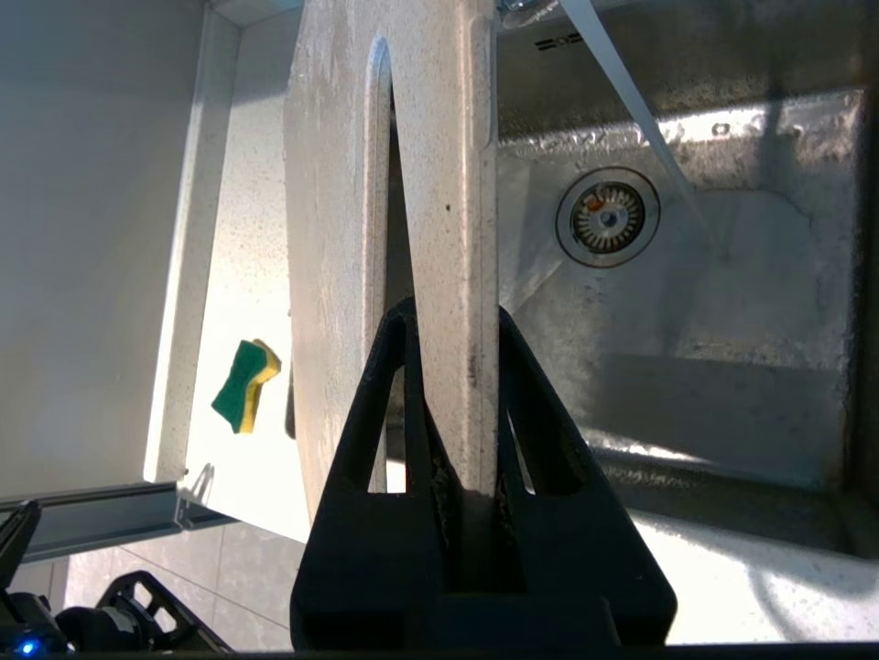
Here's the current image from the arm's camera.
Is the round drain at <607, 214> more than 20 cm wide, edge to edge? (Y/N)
N
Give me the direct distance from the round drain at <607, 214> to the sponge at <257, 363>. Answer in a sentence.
The round drain at <607, 214> and the sponge at <257, 363> sit about 44.0 cm from each other.
